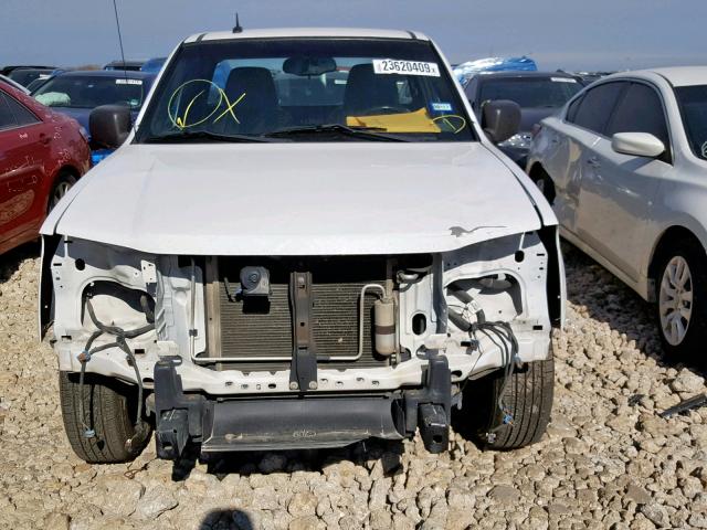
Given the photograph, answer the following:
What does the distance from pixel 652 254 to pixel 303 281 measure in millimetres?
2742

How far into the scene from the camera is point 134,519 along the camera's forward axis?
322 centimetres

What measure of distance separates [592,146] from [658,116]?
76 cm

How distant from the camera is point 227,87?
427cm

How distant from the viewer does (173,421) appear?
2865 millimetres

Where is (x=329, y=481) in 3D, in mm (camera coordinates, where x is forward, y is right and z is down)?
(3457, -108, 983)

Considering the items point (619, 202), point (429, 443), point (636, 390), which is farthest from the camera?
point (619, 202)

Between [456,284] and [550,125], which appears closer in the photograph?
[456,284]

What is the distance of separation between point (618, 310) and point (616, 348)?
0.64m

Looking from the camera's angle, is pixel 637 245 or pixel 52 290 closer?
pixel 52 290

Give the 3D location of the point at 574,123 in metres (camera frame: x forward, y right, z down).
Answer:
(6.41, 1.86, -1.19)

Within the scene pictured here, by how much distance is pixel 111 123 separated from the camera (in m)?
4.26

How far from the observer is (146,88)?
998 centimetres

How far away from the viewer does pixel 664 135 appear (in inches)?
191

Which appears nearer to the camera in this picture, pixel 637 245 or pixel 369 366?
pixel 369 366

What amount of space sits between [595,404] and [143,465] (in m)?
2.38

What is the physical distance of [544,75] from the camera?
10.9 m

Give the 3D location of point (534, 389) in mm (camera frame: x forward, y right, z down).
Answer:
(3340, 790, 544)

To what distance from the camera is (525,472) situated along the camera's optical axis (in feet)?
11.5

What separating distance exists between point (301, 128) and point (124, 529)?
2.11 metres

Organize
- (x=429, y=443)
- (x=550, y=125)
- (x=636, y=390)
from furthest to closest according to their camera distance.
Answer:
(x=550, y=125) → (x=636, y=390) → (x=429, y=443)

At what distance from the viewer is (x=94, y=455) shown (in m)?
3.46

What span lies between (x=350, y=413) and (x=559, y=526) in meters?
1.00
